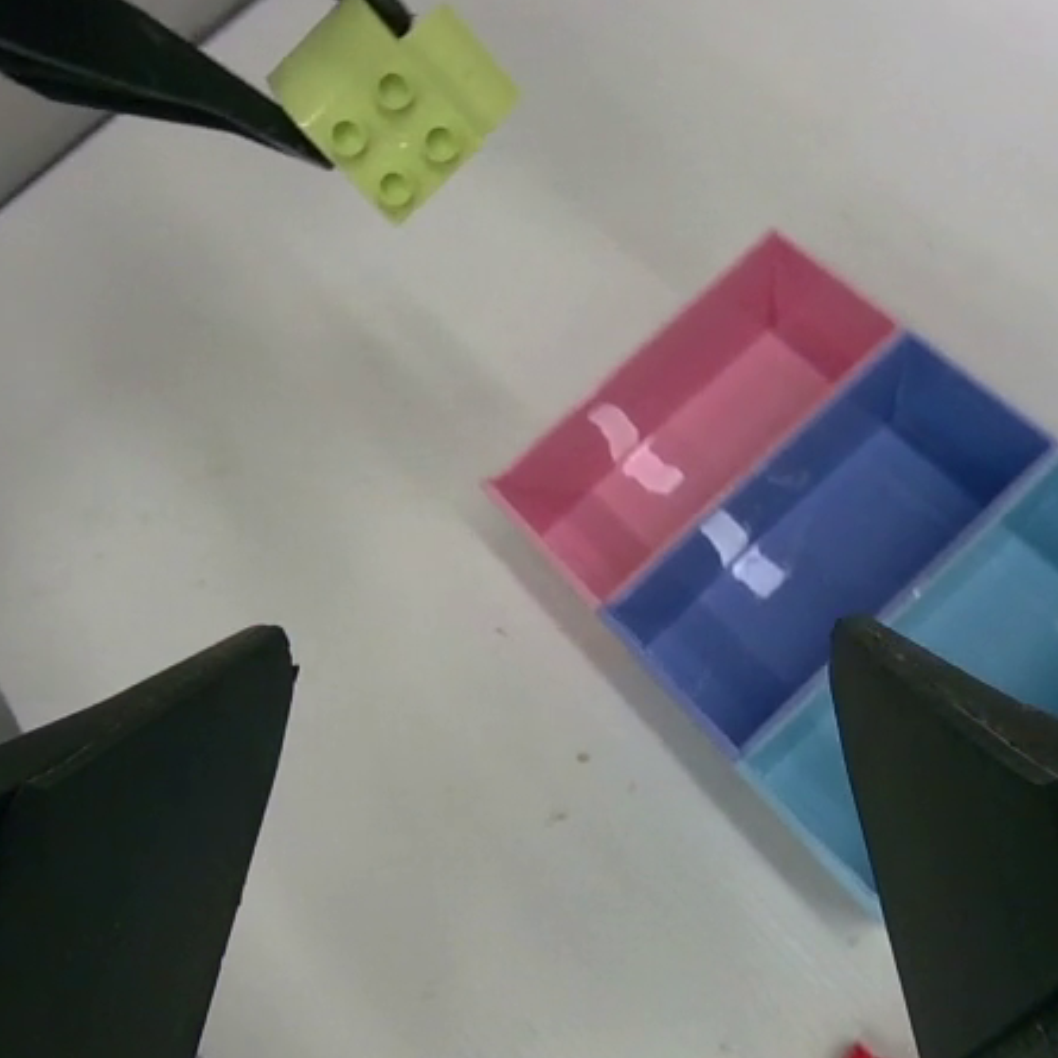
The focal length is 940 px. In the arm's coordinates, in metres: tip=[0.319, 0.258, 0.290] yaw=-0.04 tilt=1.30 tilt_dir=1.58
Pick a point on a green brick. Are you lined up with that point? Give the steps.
Green brick: at (393, 108)
Where the gripper would land if lowered vertically: (703, 825)
Gap right in the image ≈ -0.047 m
Gap up in the image ≈ 0.144 m
Image right, in the arm's axes = (cos(yaw), sin(yaw)) = (cos(-0.04), sin(-0.04)) = (0.999, -0.040)
Image up, in the arm's axes = (-sin(yaw), cos(yaw)) = (0.040, 0.999)
Move = gap right × image right + gap up × image up = -0.047 × (0.999, -0.040) + 0.144 × (0.040, 0.999) = (-0.041, 0.146) m
Goal = tip + move = (0.319, 0.258) + (-0.041, 0.146) = (0.278, 0.404) m
Distance to move = √((-0.041)² + 0.146²) = 0.152 m
Lined up (within 0.02 m)? 0.152 ≥ 0.02, so no
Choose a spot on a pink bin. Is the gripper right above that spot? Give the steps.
Pink bin: at (685, 419)
Where the gripper would land if lowered vertically: (703, 825)
Gap right in the image ≈ 0.003 m
Gap up in the image ≈ 0.183 m
Image right, in the arm's axes = (cos(yaw), sin(yaw)) = (cos(-0.04), sin(-0.04)) = (0.999, -0.040)
Image up, in the arm's axes = (-sin(yaw), cos(yaw)) = (0.040, 0.999)
Move = gap right × image right + gap up × image up = 0.003 × (0.999, -0.040) + 0.183 × (0.040, 0.999) = (0.010, 0.183) m
Goal = tip + move = (0.319, 0.258) + (0.010, 0.183) = (0.329, 0.441) m
Distance to move = √(0.010² + 0.183²) = 0.183 m
Lined up (within 0.02 m)? 0.183 ≥ 0.02, so no
